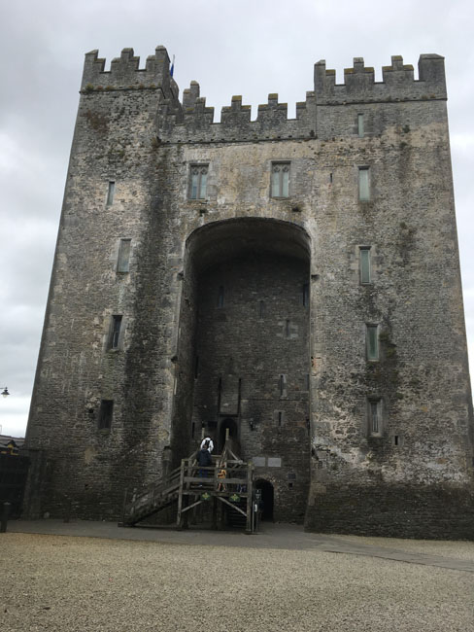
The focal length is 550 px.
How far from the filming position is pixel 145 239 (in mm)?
20672

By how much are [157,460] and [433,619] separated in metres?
12.7

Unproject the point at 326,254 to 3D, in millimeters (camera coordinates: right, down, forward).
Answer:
(3201, -2198, 19656)

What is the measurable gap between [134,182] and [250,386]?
363 inches

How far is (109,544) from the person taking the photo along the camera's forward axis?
11.6m

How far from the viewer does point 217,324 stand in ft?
75.1

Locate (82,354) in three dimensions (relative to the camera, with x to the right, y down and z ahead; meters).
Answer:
(-5.52, 1.37, 19.67)

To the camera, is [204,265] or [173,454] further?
[204,265]

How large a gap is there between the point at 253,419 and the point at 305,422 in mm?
2006

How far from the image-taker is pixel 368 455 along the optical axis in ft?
57.1

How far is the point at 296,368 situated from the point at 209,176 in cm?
826

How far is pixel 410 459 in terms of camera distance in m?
17.2

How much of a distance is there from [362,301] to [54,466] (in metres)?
11.9

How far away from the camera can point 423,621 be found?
6289 mm

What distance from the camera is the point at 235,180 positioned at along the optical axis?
21.1 metres

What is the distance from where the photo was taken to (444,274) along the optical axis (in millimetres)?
18812

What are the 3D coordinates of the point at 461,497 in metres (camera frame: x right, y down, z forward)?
(6.73, 5.42, 16.52)

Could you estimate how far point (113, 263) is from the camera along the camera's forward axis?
20578mm

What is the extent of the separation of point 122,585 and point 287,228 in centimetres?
1535

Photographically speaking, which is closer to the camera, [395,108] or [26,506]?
[26,506]
